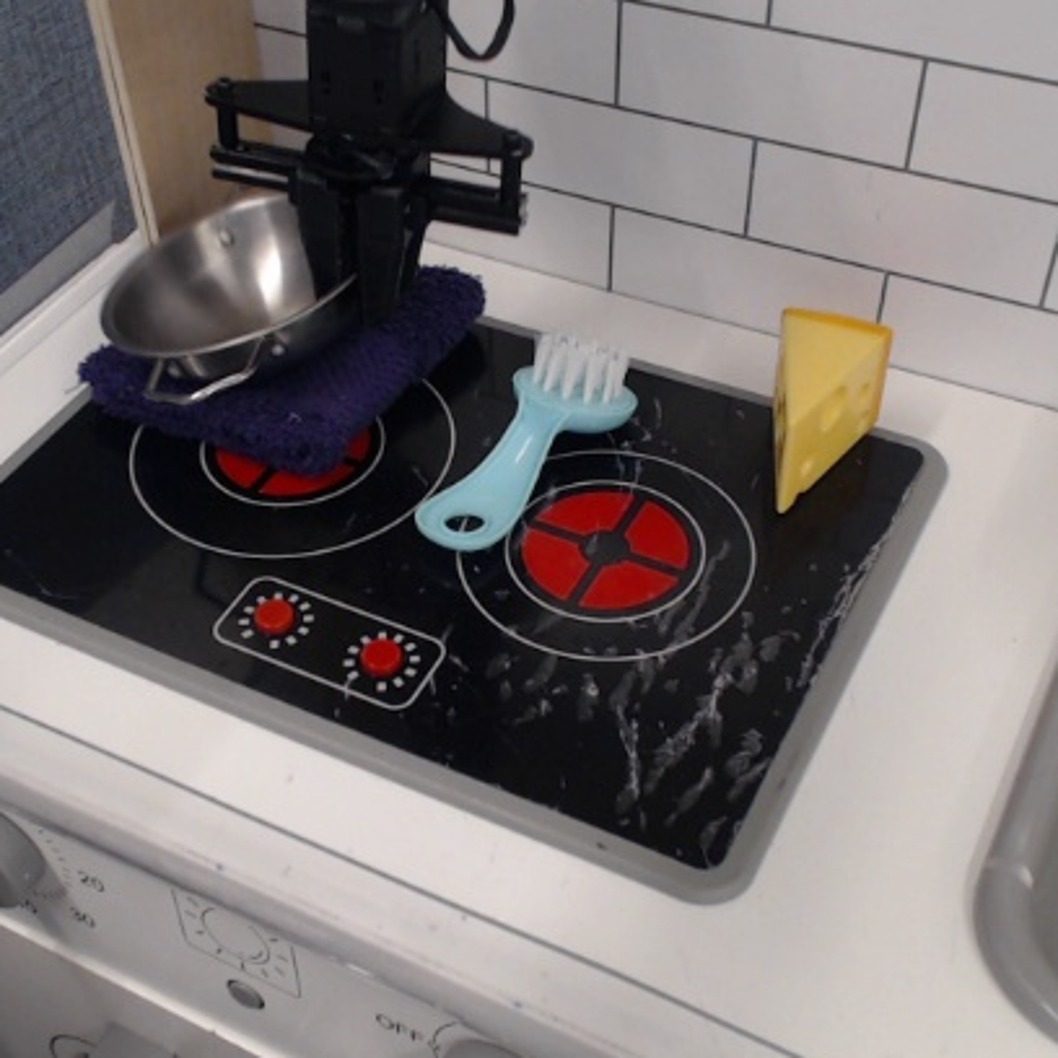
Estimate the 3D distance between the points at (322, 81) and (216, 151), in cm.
5.0
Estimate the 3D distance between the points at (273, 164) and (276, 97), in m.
0.020
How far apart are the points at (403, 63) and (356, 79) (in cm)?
1.4
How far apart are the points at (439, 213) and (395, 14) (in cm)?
6.3
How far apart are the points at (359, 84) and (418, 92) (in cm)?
2.3
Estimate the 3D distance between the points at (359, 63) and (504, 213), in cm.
6.1
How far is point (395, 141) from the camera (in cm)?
45.9
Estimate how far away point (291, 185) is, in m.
0.487
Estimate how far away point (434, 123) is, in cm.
46.6
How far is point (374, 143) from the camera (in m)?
0.461
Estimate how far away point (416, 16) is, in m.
0.449
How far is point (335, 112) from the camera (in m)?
0.459
